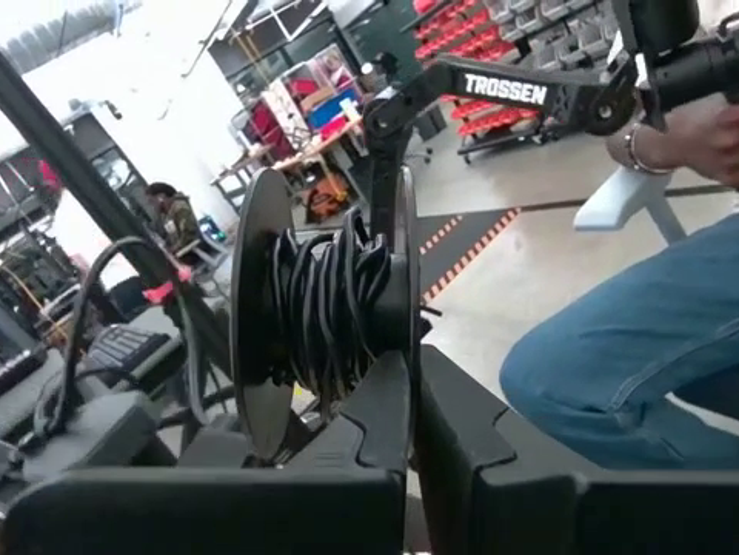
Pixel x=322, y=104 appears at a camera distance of 502 cm.
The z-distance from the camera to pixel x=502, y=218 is 295 cm.
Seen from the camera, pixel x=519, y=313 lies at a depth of 209 cm.
